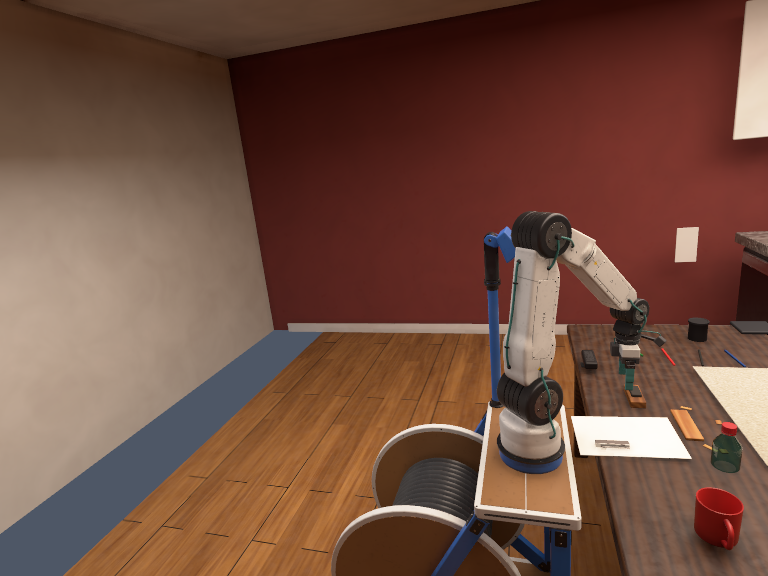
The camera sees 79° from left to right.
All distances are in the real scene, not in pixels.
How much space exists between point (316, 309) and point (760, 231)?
3738 mm

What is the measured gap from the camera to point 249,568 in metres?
2.05

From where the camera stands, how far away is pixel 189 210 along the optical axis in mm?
3827

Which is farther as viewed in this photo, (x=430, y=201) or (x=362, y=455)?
(x=430, y=201)

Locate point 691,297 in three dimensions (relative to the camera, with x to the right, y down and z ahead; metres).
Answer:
(2.525, 0.078, 3.832)

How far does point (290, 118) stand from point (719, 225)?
3716 mm

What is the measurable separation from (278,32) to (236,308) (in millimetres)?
2396

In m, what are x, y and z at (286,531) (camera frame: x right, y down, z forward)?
(-0.468, 1.168, 2.239)

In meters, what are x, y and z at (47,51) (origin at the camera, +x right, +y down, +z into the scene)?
(-1.951, -1.371, 2.707)

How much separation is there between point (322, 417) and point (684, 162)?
3317mm

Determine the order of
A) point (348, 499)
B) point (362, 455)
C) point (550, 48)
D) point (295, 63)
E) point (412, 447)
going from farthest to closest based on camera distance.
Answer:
point (295, 63), point (550, 48), point (362, 455), point (348, 499), point (412, 447)

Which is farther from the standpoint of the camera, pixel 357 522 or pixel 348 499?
pixel 348 499

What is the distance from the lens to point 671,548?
3.537 ft

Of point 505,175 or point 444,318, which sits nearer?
point 505,175

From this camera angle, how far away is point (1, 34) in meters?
2.47

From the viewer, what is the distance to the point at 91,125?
2973mm

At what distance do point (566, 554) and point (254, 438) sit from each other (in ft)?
7.71

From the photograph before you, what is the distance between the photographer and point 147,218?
133.87 inches

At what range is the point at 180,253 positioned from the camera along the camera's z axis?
12.199 feet

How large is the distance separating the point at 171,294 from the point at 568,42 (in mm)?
3611

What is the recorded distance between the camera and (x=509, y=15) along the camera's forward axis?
3.62 m

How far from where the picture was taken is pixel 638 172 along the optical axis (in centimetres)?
368.2

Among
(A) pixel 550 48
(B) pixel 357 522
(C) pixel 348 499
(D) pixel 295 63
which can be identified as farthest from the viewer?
(D) pixel 295 63
